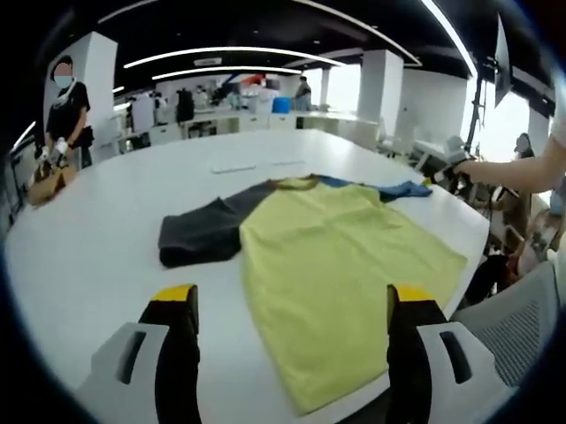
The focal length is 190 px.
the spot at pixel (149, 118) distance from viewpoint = 63 inches
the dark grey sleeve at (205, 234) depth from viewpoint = 11 inches
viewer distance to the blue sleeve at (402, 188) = 18 inches
